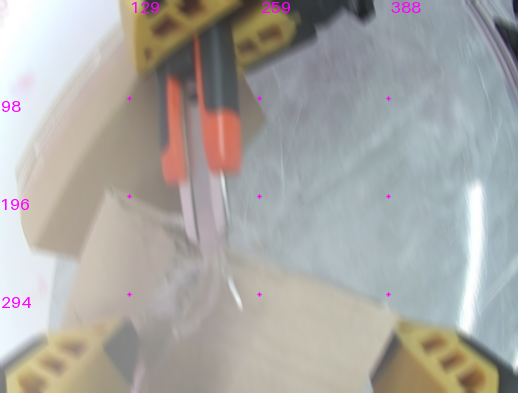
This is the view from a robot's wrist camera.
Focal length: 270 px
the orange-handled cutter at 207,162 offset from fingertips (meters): left 0.017; up 0.056; forward 0.025
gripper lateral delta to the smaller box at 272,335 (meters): right 0.004
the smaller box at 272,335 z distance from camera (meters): 0.076
